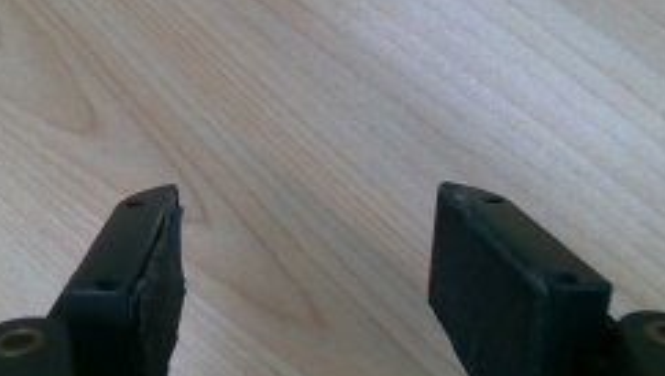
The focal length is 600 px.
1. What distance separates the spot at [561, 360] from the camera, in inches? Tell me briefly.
In this image, the depth of the spot at [561, 360] is roughly 3.0 inches.
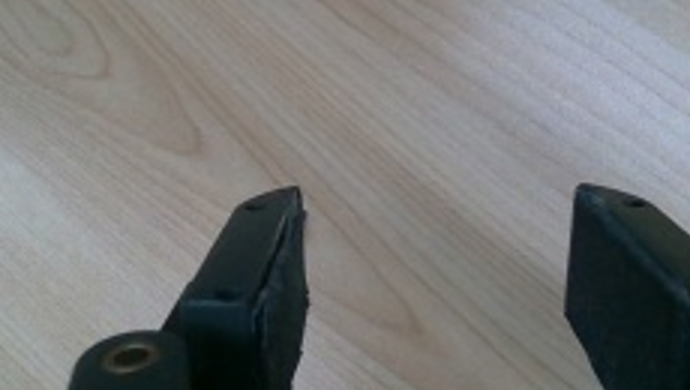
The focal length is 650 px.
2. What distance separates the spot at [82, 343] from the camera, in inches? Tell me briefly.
In this image, the depth of the spot at [82, 343] is roughly 7.3 inches.
